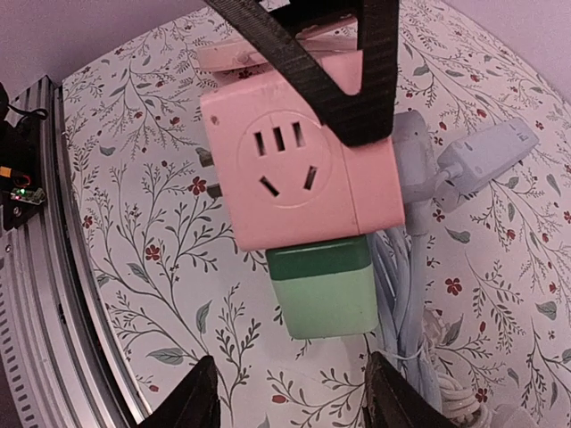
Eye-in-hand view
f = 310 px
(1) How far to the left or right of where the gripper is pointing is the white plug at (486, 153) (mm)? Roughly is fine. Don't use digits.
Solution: One hundred eighty millimetres to the right.
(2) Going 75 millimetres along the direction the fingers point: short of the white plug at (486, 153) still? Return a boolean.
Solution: True
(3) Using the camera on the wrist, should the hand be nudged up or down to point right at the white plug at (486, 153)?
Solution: Up.
